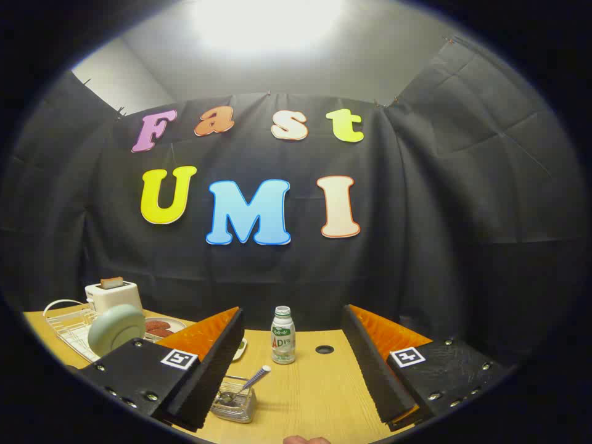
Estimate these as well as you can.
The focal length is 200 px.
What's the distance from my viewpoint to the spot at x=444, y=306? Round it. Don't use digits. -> Fifty centimetres.
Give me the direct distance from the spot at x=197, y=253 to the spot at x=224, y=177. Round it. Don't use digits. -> Thirty-seven centimetres.
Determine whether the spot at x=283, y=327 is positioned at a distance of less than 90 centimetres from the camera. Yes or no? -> Yes.
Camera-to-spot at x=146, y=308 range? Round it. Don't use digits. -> Sixty-five centimetres.
